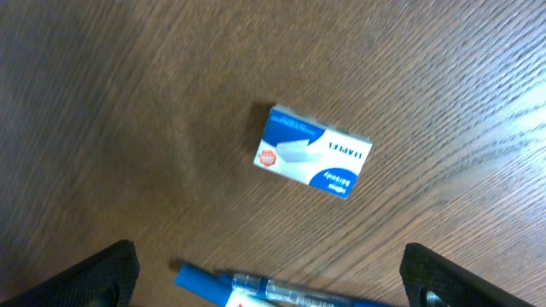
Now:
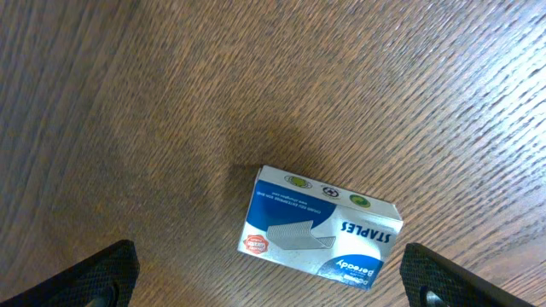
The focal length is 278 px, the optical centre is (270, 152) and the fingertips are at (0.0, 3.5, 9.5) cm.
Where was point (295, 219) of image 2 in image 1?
[296, 138]
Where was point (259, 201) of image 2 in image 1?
[272, 124]
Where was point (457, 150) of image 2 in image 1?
[413, 97]
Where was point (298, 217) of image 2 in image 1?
[298, 137]
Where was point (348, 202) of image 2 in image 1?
[334, 129]
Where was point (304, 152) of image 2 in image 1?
[306, 95]
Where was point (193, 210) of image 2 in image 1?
[220, 139]
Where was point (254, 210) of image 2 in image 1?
[268, 130]
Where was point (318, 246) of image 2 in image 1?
[312, 159]
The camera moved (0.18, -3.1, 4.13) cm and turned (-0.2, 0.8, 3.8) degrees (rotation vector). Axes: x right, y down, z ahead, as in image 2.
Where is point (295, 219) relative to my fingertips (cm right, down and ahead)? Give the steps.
In image 1: (296, 138)
Lens distortion: small
Without the rotation = (296, 138) rotated by (0.2, -0.8, -3.8) degrees = (291, 135)
Shift in y = 135 − 219 = -84 px
Pixels from centre = 135 − 152 = -17 px
Depth = (focal length × move down − pixels from centre × move ahead) ÷ shift = (278 × (-3.1) − (-17) × 4.13) ÷ (-84) = (-861.8 − (-70.21)) ÷ (-84) = -791.59 ÷ (-84) = 9.4 cm
Right of the camera = (x − centre x) × depth ÷ focal length = (295 − 270) × 9.4 ÷ 278 = 0.8 cm
Down from the camera = (y − centre y) × depth ÷ focal length = (219 − 152) × 9.4 ÷ 278 = 2.3 cm
From the fingertips = (right, down, depth) − fingertips = (0.8, 2.3, 9.4) − (0.0, 3.5, 9.5) = (0.8, -1.2, -0.1) cm
Between the fingers? maybe
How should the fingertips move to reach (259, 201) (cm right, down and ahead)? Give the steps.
In image 1: (272, 124)
Lens distortion: small
Without the rotation = (272, 124) rotated by (0.2, -0.8, -3.8) degrees = (266, 123)
Shift in y = 123 − 201 = -78 px
Pixels from centre = 123 − 152 = -29 px
Depth = (focal length × move down − pixels from centre × move ahead) ÷ shift = (278 × (-3.1) − (-29) × 4.13) ÷ (-78) = (-861.8 − (-119.77)) ÷ (-78) = -742.03 ÷ (-78) = 9.5 cm
Right of the camera = (x − centre x) × depth ÷ focal length = (259 − 270) × 9.5 ÷ 278 = -0.4 cm
Down from the camera = (y − centre y) × depth ÷ focal length = (201 − 152) × 9.5 ÷ 278 = 1.7 cm
From the fingertips = (right, down, depth) − fingertips = (-0.4, 1.7, 9.5) − (0.0, 3.5, 9.5) = (-0.4, -1.8, 0.0) cm
Between the fingers? maybe
